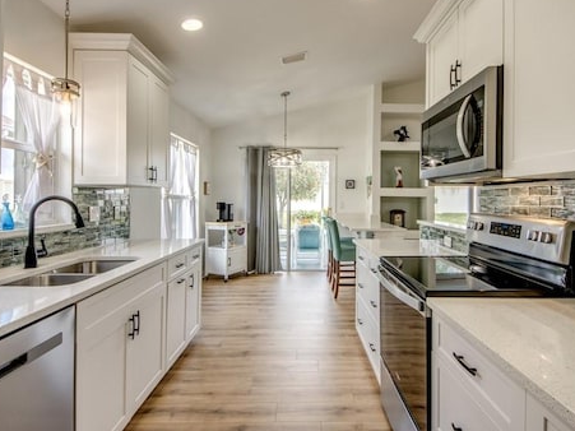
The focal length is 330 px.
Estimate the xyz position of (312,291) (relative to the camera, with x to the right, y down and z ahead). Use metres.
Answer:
(0.36, 0.99, 4.43)

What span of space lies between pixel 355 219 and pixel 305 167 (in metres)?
1.29

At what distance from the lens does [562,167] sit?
93 centimetres

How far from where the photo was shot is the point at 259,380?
2365 mm

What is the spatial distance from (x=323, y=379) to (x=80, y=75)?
8.77 ft

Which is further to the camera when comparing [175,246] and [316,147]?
[316,147]

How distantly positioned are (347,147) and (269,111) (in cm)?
140

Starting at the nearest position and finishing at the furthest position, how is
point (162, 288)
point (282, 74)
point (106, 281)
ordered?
point (106, 281) → point (162, 288) → point (282, 74)

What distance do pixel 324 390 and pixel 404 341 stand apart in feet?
3.10

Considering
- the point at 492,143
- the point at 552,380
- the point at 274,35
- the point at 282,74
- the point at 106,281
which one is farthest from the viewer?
the point at 282,74

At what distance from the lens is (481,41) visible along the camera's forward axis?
4.45 ft

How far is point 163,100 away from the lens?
287 cm

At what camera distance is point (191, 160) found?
474 centimetres

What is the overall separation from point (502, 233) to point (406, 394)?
886 millimetres

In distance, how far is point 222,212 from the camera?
516 cm

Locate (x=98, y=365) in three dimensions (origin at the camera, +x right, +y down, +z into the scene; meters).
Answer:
(-0.83, 0.65, 1.56)

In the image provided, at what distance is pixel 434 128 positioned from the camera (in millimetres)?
1699

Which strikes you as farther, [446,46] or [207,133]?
[207,133]

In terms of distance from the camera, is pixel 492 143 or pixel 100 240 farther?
pixel 100 240

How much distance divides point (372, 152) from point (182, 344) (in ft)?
11.1

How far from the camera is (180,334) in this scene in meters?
2.55

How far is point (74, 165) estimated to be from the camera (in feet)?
7.64

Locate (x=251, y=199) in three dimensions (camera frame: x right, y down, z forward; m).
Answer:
(-0.56, -0.28, 5.40)
